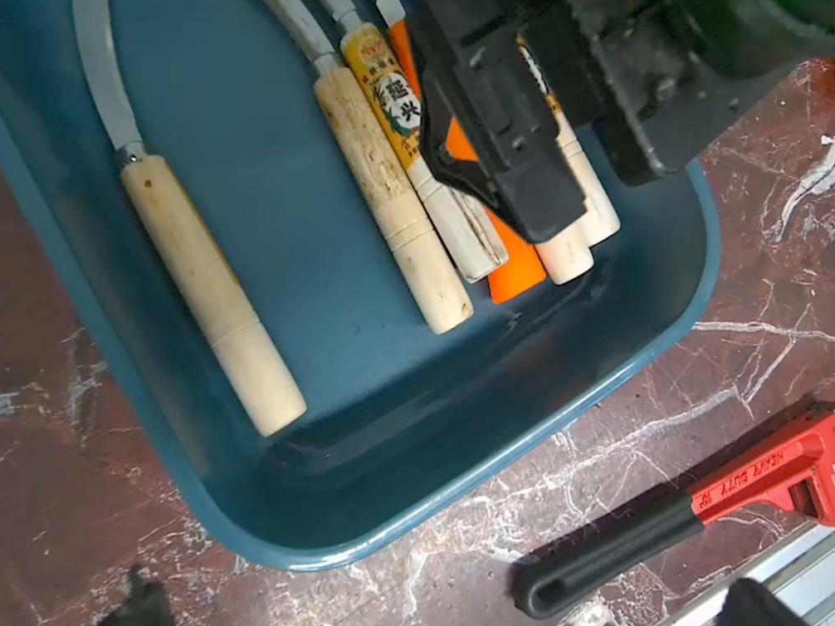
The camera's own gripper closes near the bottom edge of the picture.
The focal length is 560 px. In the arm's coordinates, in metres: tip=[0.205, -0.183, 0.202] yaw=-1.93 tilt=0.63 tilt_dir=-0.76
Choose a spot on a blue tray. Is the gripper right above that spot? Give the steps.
Blue tray: pixel (341, 542)
Going straight down, the gripper lands at: (342, 442)
Error right in the image ≈ -0.006 m
Error up in the image ≈ -0.025 m
Image right, in the arm's axes = (cos(yaw), sin(yaw)) = (cos(-1.93), sin(-1.93)) = (-0.352, -0.936)
Image up, in the arm's axes = (-sin(yaw), cos(yaw)) = (0.936, -0.352)
Move = error right × image right + error up × image up = -0.006 × (-0.352, -0.936) + (-0.025) × (0.936, -0.352) = (-0.021, 0.014) m
Target = tip + move = (0.205, -0.183) + (-0.021, 0.014) = (0.184, -0.169) m
Length of the move = √((-0.021)² + 0.014²) = 0.025 m
Lined up (within 0.02 m)? 0.025 ≥ 0.02, so no
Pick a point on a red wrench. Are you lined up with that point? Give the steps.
Red wrench: pixel (773, 481)
Going straight down, the gripper lands at: (342, 442)
Error right in the image ≈ 0.240 m
Error up in the image ≈ -0.027 m
Image right, in the arm's axes = (cos(yaw), sin(yaw)) = (cos(-1.93), sin(-1.93)) = (-0.352, -0.936)
Image up, in the arm's axes = (-sin(yaw), cos(yaw)) = (0.936, -0.352)
Move = error right × image right + error up × image up = 0.240 × (-0.352, -0.936) + (-0.027) × (0.936, -0.352) = (-0.110, -0.215) m
Target = tip + move = (0.205, -0.183) + (-0.110, -0.215) = (0.095, -0.398) m
Length of the move = √((-0.110)² + (-0.215)²) = 0.242 m
Lined up (within 0.02 m)? 0.242 ≥ 0.02, so no
